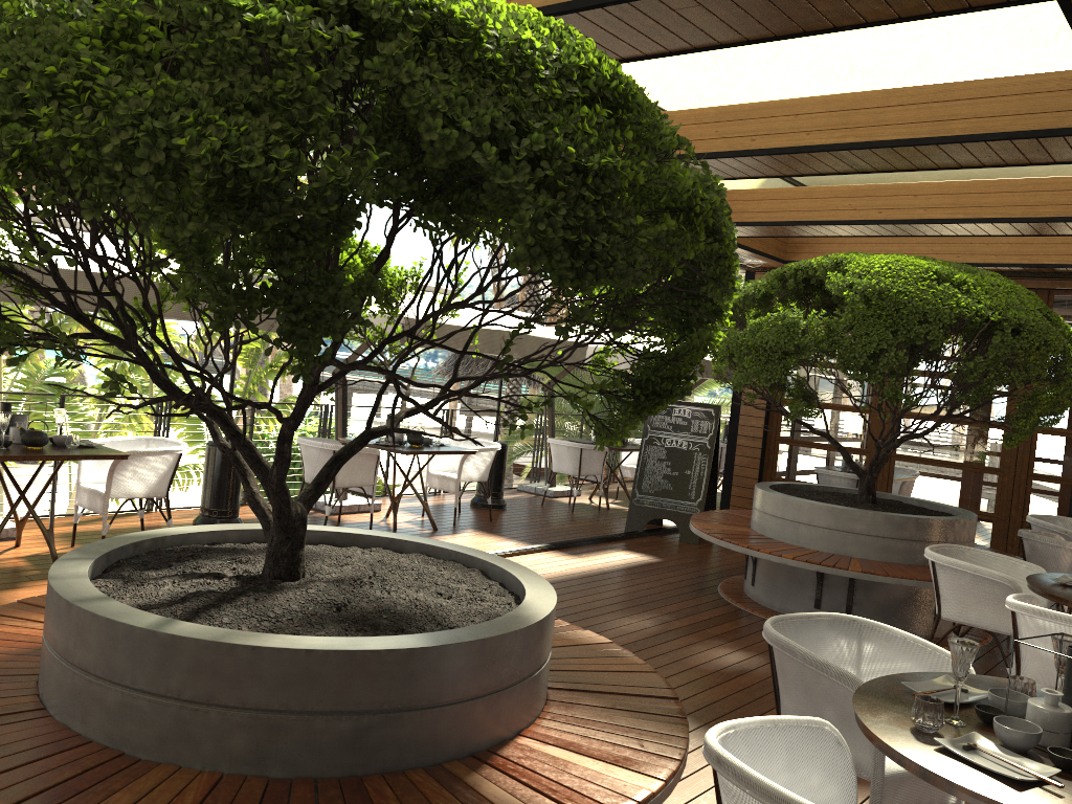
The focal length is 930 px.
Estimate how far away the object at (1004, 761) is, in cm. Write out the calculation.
Edge pixels: (950, 738), (1062, 787)
Physical span ≈ 30.3 cm
Span in pixels = √((1062 - 950)² + (787 - 738)²) = 122 px
Depth = focal length · physical span / span in pixels = 930 · 30.3 / 122 = 231.0 cm
